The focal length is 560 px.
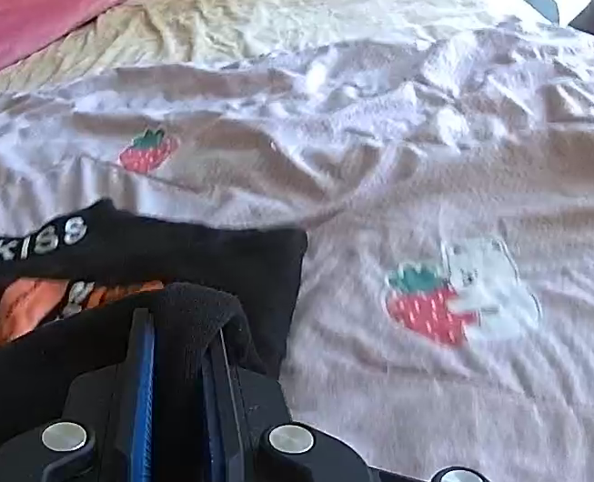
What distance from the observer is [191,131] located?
0.497 m

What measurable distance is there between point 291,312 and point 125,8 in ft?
3.148

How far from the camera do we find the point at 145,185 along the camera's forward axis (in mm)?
448

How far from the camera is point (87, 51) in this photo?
0.850 metres

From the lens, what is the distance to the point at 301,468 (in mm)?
73

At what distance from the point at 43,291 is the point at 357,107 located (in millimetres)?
306

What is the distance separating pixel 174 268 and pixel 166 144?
0.192m

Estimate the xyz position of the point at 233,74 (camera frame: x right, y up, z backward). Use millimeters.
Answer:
(-66, 180, -584)

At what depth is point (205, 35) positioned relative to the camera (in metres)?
0.794

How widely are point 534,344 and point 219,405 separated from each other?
24.5 cm

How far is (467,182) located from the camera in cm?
38.9

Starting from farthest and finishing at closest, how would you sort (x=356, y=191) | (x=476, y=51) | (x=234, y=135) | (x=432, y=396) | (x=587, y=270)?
1. (x=476, y=51)
2. (x=234, y=135)
3. (x=356, y=191)
4. (x=587, y=270)
5. (x=432, y=396)

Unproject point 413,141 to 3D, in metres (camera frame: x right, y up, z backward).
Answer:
(0.097, 0.079, -0.449)

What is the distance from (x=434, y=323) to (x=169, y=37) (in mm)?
678

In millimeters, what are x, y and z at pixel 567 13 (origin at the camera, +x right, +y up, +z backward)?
(799, 604, -1360)

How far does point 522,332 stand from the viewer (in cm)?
29.2

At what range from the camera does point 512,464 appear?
0.230 metres

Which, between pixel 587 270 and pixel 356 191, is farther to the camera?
pixel 356 191

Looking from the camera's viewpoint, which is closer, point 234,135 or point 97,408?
point 97,408

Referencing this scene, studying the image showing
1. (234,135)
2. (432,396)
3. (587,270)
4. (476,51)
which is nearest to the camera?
(432,396)

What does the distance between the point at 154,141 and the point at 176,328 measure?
41.7 centimetres

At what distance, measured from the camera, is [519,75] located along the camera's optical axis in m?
0.510

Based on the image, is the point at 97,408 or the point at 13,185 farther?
the point at 13,185
